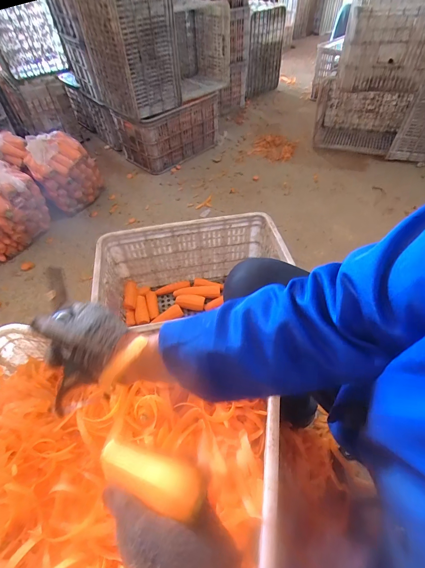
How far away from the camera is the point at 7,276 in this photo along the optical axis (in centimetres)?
118.0

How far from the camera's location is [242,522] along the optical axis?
43.5 centimetres

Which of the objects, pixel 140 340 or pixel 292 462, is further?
pixel 292 462

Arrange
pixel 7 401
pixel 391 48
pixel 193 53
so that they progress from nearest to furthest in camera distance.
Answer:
pixel 7 401 < pixel 391 48 < pixel 193 53

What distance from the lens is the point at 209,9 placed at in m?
1.815

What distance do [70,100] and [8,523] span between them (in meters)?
2.294

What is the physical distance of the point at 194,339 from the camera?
1.049 feet

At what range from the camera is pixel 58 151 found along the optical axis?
1276 millimetres

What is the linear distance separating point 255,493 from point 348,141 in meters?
1.905

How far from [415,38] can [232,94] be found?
61.38 inches

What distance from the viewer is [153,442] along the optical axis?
51.9cm

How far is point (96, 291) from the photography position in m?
0.736

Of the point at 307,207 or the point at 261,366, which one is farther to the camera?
the point at 307,207

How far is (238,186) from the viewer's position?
1.566m

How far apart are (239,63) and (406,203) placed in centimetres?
185.5

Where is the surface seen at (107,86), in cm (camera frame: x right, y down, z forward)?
(-56.7, -106.8, 157.7)

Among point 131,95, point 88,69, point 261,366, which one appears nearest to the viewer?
point 261,366

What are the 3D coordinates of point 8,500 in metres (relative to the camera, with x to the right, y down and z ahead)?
(-0.342, 0.361, 0.487)

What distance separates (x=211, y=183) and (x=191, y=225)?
0.791m

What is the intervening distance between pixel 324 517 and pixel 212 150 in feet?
6.015

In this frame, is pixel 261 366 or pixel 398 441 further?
pixel 261 366

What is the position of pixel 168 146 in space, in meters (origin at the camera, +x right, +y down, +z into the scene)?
(-0.252, -0.781, 1.652)

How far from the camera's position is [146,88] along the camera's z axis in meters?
1.498
